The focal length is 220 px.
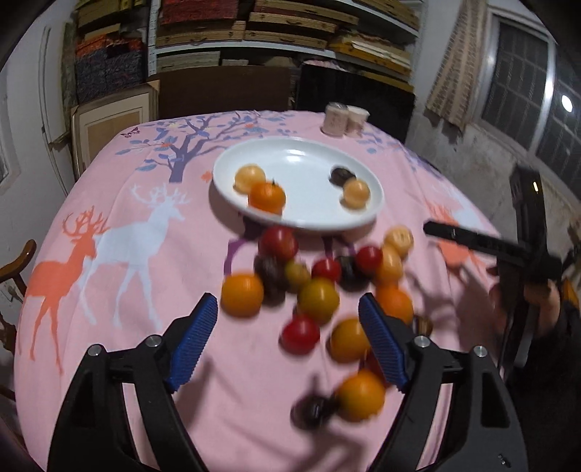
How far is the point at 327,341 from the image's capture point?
182mm

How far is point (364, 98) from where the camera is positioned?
4.204ft

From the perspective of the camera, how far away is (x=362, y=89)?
4.038 feet

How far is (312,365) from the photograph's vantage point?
0.539 ft

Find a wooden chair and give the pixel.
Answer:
[19,262]

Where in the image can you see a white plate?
(312, 217)

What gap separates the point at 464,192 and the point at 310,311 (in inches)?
66.16

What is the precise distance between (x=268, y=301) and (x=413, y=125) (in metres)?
2.015

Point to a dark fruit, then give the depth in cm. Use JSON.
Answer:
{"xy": [340, 175], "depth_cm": 34.5}

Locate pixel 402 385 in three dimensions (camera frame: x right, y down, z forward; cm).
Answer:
(4.0, 5.1, 5.8)

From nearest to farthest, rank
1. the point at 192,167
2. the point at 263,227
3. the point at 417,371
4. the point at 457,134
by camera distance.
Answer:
the point at 417,371 < the point at 263,227 < the point at 192,167 < the point at 457,134

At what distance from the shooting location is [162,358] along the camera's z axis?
0.066 m

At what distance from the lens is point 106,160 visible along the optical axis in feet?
1.146

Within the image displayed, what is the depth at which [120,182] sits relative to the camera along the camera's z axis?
294 mm

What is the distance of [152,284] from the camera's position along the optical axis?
192 mm

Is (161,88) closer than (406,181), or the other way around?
(406,181)

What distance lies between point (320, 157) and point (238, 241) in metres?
0.254

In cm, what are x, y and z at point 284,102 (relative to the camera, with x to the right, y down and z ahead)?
(-1.9, -89.1, 126.2)

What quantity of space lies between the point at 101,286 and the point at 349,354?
0.255 meters

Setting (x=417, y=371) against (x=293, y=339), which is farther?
(x=293, y=339)
